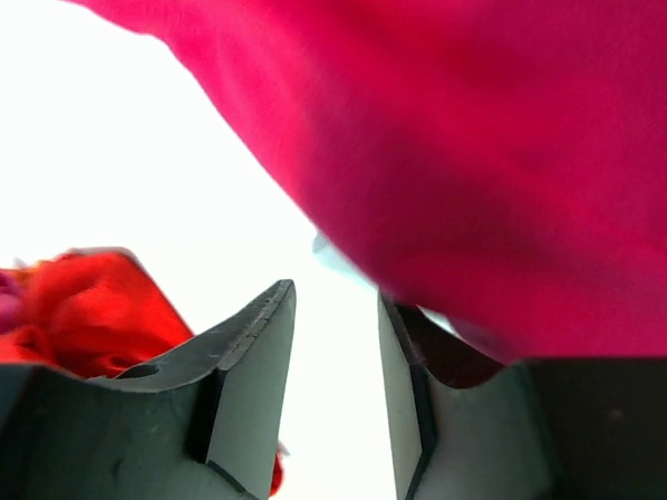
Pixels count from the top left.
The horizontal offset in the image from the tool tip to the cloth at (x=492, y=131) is 4.1 cm right.
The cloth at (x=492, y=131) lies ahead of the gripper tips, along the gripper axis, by 0.9 cm.
